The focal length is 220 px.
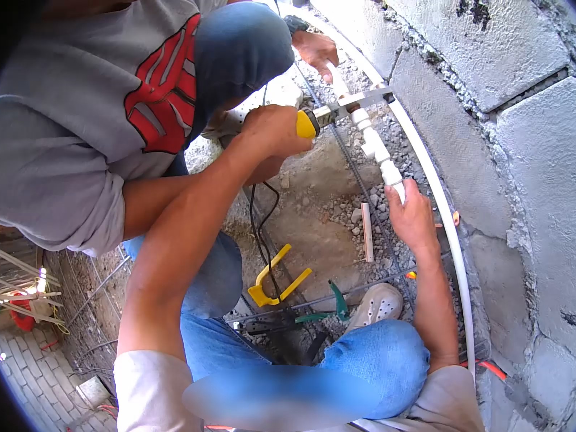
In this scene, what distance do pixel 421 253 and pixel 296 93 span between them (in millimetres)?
475

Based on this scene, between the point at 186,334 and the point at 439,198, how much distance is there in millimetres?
616

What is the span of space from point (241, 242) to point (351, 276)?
1.074ft

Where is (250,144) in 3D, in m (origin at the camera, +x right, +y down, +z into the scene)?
(-0.047, -0.087, 0.260)

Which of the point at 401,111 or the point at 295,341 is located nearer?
the point at 401,111

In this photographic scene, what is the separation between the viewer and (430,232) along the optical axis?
0.307m

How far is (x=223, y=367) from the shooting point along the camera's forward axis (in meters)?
0.375

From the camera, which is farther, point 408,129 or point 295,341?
point 295,341

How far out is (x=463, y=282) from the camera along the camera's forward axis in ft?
1.301

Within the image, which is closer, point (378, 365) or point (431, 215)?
point (378, 365)

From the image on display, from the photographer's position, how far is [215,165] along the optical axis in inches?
10.03

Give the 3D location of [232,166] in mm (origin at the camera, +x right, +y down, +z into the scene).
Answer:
(-65, -58, 251)

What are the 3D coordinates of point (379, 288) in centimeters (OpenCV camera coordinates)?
(23.5, 18.9, 52.0)

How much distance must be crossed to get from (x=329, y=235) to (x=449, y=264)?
1.235ft

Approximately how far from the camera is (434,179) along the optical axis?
0.405 metres

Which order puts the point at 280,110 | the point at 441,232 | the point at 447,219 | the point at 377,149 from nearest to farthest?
1. the point at 280,110
2. the point at 377,149
3. the point at 447,219
4. the point at 441,232

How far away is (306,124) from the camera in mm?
343

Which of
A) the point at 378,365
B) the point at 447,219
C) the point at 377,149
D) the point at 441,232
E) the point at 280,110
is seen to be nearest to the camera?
the point at 378,365

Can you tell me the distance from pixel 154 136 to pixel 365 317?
608 millimetres

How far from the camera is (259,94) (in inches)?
22.81

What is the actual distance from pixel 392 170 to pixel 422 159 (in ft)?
0.421

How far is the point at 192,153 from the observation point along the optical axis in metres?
0.656

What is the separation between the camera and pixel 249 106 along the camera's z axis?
0.542 meters
